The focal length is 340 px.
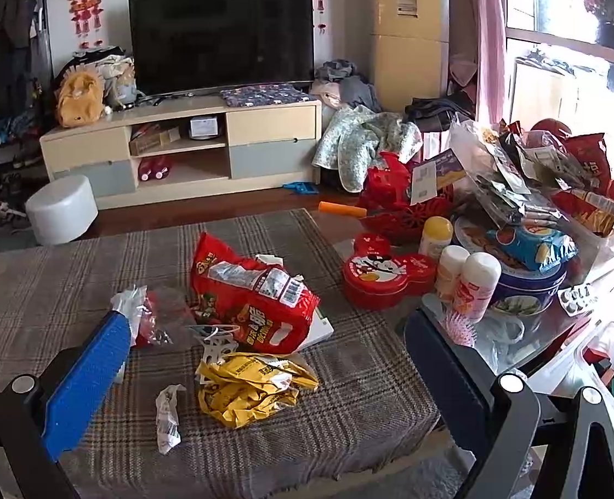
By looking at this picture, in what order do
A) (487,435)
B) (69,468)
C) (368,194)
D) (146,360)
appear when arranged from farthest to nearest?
1. (368,194)
2. (146,360)
3. (69,468)
4. (487,435)

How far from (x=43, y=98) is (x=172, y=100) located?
33.75 inches

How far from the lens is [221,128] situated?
159.1 centimetres

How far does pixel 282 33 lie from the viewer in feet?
5.500

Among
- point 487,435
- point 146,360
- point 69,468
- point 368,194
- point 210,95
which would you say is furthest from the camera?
point 210,95

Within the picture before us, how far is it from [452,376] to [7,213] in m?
2.140

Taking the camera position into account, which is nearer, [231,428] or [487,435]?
[487,435]

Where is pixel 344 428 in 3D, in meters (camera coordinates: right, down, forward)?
(0.047, 0.202, 0.343)

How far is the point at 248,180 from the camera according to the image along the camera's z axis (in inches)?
67.30

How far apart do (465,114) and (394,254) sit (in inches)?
56.97

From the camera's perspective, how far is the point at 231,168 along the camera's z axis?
1.652 metres

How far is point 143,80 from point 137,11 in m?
0.424

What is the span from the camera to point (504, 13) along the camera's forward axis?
132.0cm

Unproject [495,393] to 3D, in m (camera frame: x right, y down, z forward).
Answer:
(0.049, 0.037, 0.070)

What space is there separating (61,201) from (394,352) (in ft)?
4.510

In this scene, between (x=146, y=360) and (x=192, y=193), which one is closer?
(x=146, y=360)

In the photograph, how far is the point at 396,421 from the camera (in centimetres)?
34.8

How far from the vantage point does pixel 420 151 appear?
66.32 inches

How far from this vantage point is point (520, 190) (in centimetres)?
50.3

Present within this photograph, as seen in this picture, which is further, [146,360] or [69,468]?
[146,360]

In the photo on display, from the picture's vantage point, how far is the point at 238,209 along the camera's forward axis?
1.598 meters

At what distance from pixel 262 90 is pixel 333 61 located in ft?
1.702

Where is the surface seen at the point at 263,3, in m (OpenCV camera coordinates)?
(-0.206, -1.402, 1.543)
